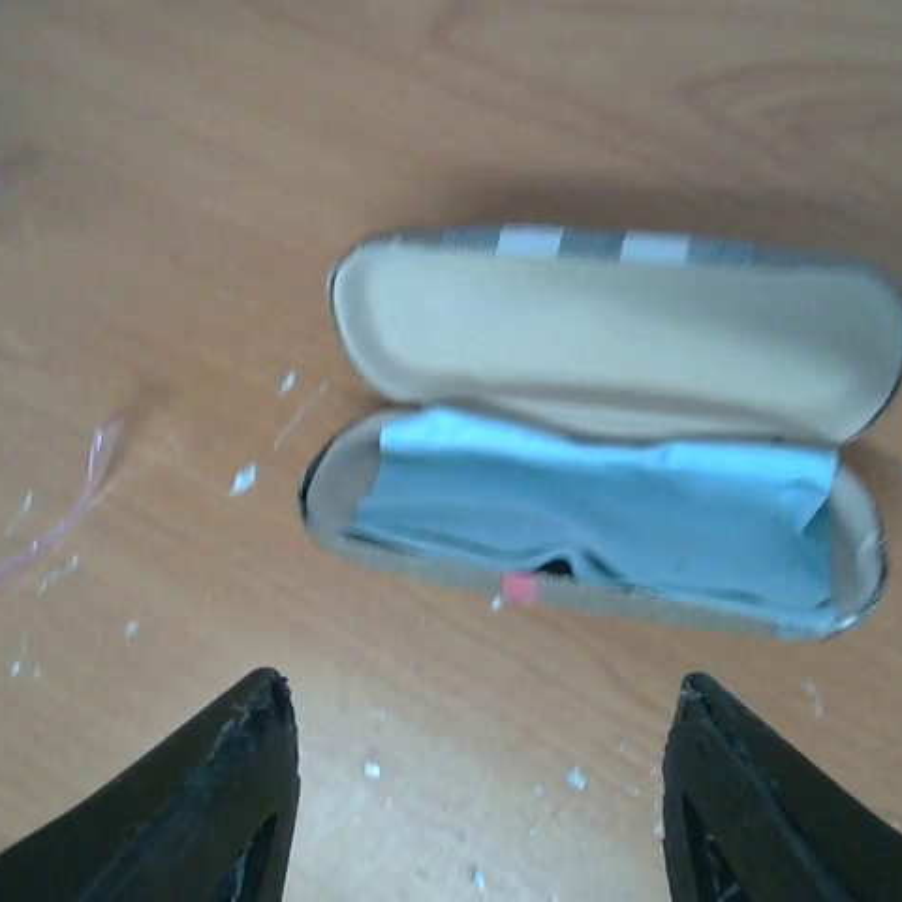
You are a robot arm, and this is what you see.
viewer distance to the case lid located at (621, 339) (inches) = 8.7
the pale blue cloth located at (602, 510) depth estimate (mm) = 219
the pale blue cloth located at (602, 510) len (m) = 0.131
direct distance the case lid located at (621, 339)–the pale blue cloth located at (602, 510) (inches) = 2.0
